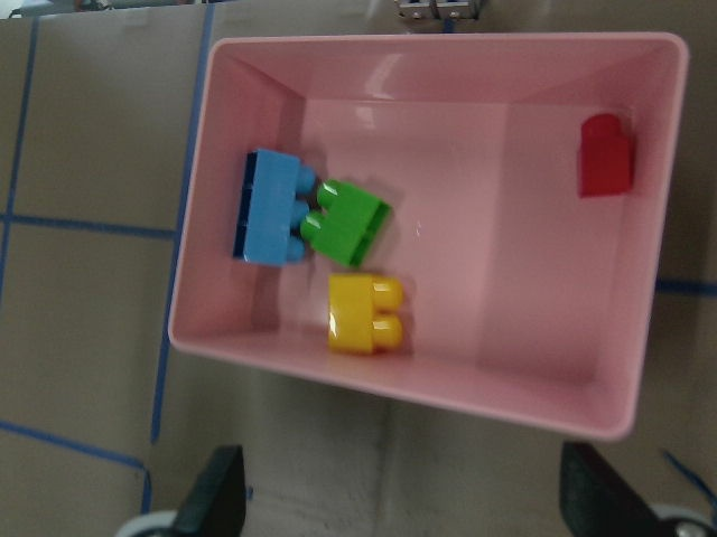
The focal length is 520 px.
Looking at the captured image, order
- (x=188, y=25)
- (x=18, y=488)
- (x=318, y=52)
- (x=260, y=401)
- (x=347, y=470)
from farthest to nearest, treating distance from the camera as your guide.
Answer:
(x=18, y=488)
(x=188, y=25)
(x=260, y=401)
(x=347, y=470)
(x=318, y=52)

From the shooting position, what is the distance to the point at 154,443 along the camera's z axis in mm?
522

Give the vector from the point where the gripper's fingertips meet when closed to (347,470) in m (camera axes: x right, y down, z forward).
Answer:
(-0.023, 0.119, 0.296)

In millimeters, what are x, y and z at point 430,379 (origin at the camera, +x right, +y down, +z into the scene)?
(51, 81, 378)

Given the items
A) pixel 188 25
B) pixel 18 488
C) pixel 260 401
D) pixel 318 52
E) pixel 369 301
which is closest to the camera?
pixel 318 52

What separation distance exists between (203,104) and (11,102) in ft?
1.185

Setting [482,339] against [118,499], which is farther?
[118,499]

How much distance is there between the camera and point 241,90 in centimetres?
43.2

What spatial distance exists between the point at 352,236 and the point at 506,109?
0.535 ft

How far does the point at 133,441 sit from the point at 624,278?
477 millimetres

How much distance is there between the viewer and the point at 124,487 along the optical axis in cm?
53.1

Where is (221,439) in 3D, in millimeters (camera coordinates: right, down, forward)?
(-133, 163, 497)

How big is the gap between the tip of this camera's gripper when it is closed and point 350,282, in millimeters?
270

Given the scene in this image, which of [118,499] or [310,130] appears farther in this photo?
[118,499]

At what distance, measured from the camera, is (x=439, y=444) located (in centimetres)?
43.2

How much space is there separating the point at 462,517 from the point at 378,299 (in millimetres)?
191

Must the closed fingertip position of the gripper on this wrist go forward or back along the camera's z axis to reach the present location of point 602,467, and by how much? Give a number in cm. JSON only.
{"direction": "back", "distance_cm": 3.3}

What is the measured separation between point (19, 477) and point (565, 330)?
59.6 centimetres

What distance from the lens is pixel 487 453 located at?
16.52 inches

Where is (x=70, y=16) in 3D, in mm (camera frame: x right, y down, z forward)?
(-328, -285, 583)

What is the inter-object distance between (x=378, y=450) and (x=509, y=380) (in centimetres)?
13.1

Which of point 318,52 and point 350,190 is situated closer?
point 318,52

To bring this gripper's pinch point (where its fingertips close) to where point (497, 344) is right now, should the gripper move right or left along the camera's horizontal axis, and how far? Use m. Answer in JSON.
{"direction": "right", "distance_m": 0.098}

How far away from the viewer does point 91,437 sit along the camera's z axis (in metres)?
0.547

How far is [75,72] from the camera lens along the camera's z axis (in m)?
0.576

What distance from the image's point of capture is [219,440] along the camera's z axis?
49.8 centimetres

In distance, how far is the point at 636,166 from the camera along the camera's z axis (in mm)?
368
